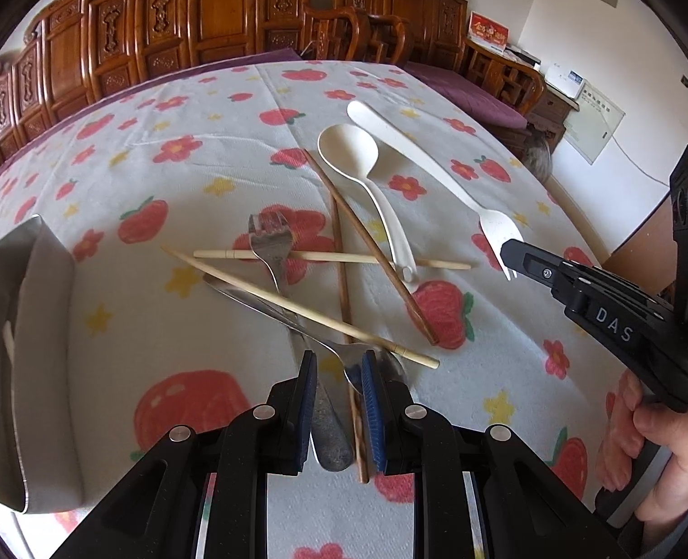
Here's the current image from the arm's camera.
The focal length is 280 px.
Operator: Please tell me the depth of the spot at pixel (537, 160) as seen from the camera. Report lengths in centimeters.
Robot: 121.0 cm
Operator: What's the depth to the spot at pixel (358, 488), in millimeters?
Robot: 113 mm
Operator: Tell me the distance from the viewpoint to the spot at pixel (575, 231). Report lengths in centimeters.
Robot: 27.1 cm
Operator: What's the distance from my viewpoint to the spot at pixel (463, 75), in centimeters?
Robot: 104.9 cm
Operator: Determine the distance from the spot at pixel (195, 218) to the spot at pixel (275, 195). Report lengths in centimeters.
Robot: 6.6 cm
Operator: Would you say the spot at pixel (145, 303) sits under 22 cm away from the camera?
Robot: Yes
